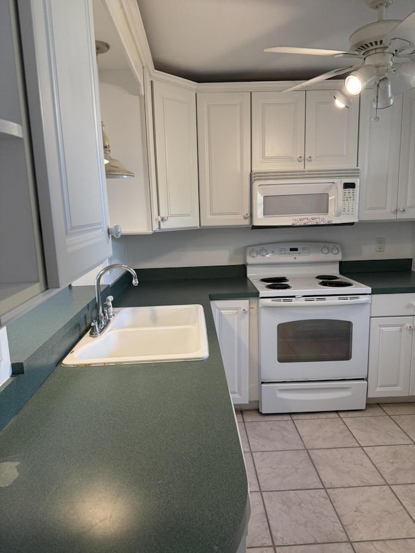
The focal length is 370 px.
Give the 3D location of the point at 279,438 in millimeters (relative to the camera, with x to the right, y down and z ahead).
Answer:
(470, 1054, 2410)

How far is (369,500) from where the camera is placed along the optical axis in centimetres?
188

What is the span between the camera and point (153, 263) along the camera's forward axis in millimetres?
3111

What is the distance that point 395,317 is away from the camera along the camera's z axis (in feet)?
8.59

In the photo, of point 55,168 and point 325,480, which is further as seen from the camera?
point 325,480

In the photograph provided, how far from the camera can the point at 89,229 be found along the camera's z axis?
2.89 feet

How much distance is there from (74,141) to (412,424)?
2.74 metres

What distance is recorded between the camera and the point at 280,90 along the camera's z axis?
2.64 meters

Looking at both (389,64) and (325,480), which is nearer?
(389,64)

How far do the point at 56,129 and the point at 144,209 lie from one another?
5.53 ft

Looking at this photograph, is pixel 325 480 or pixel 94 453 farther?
pixel 325 480

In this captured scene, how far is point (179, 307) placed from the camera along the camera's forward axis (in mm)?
2213

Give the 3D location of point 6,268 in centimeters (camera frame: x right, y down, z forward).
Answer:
(-34, -1, 64)

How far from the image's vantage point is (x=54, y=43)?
695mm

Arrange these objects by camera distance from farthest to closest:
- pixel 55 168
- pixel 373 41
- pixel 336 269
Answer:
1. pixel 336 269
2. pixel 373 41
3. pixel 55 168

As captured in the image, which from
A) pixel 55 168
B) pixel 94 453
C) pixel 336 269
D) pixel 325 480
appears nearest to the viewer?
pixel 55 168

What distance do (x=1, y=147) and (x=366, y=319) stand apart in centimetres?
253

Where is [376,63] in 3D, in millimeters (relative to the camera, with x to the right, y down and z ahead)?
(724, -914, 1589)

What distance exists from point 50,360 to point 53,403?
0.25 meters

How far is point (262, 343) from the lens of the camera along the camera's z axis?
8.56ft

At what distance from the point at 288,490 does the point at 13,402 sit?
155cm

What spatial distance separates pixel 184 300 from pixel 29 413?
1.40 meters

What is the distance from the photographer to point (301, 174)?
270cm
